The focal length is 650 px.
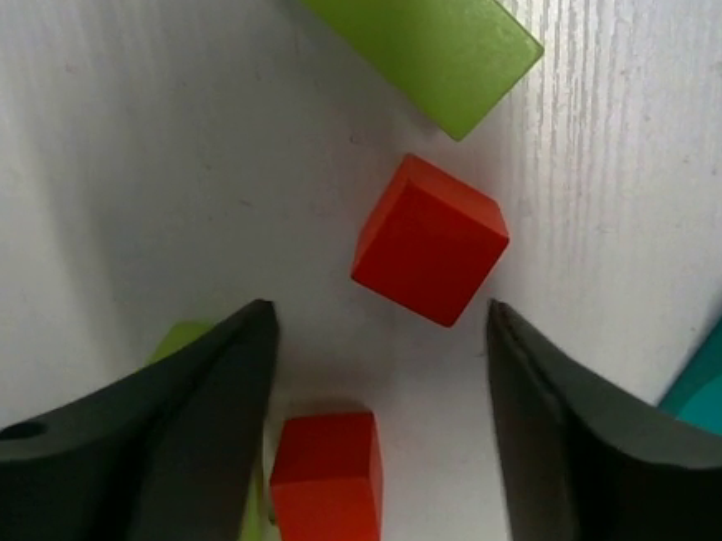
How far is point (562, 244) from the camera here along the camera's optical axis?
0.512 ft

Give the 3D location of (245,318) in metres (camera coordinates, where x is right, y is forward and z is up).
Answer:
(-0.023, 0.132, -0.009)

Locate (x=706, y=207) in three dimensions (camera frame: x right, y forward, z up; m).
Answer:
(0.083, 0.150, 0.015)

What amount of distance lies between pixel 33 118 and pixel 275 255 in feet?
0.208

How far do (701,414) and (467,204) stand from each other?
88 millimetres

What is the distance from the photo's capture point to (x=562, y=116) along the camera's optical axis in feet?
0.470

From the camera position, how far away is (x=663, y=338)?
0.165 metres

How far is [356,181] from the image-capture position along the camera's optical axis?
0.153m

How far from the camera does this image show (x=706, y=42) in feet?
0.442

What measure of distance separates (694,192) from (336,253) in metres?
0.087

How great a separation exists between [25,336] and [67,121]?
2.38 inches

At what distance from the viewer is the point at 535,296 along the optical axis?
0.532 feet

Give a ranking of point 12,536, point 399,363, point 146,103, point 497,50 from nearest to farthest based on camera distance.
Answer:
point 12,536, point 497,50, point 146,103, point 399,363

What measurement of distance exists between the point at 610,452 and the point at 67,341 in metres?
0.151

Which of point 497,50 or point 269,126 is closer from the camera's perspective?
point 497,50

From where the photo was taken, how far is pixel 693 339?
164mm

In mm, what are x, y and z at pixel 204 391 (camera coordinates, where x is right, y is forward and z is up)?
(-24, 102, -18)

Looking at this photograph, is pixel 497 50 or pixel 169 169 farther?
pixel 169 169

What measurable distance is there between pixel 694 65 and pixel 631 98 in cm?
1.5

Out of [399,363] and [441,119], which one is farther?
[399,363]

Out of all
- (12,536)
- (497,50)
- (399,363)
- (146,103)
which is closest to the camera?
(12,536)

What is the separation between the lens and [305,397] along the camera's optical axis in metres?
0.179

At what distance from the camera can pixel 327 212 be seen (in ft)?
0.515
